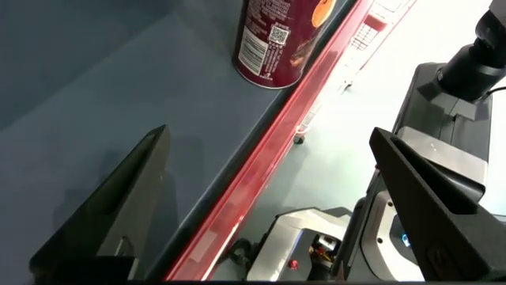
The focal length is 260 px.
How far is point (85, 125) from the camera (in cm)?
18.8
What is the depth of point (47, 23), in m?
0.225
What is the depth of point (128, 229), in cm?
8.3
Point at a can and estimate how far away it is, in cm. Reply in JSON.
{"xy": [281, 24], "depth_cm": 17.2}
